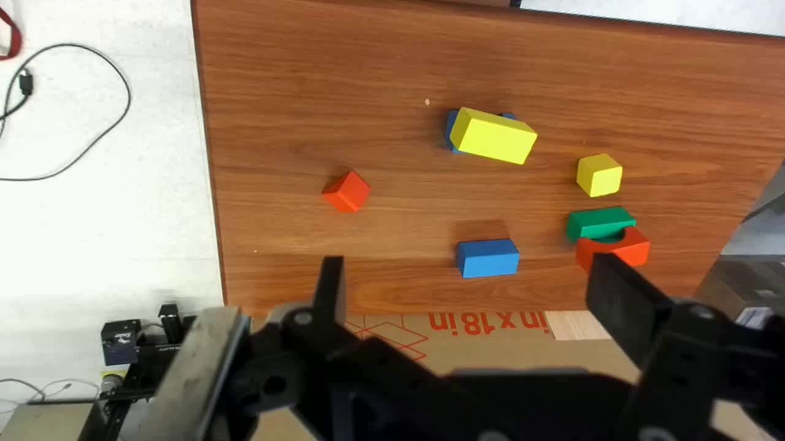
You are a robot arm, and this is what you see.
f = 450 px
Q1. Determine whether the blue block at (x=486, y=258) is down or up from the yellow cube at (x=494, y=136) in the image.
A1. down

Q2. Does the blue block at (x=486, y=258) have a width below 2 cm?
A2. no

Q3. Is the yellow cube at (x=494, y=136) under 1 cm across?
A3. no

